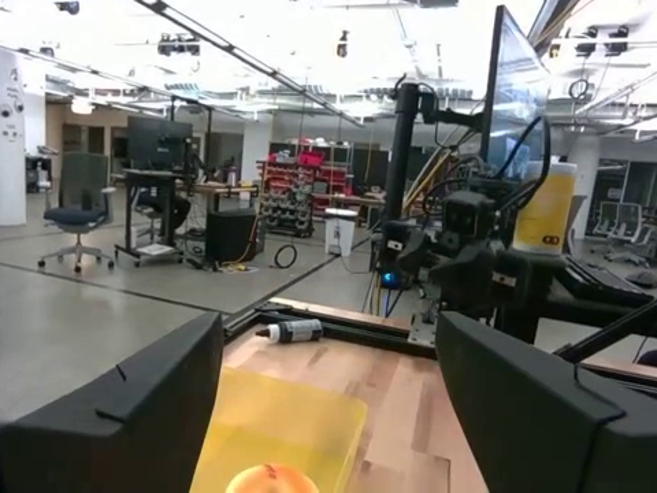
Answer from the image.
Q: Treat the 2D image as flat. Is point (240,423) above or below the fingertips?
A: Below.
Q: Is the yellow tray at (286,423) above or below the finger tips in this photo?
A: Below.
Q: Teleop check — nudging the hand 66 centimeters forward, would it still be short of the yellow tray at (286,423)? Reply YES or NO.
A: NO.
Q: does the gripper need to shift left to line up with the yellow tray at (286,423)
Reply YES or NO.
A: YES.
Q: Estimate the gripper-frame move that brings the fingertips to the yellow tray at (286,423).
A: Left by 1.8 centimeters; down by 29.3 centimeters; forward by 30.1 centimeters.
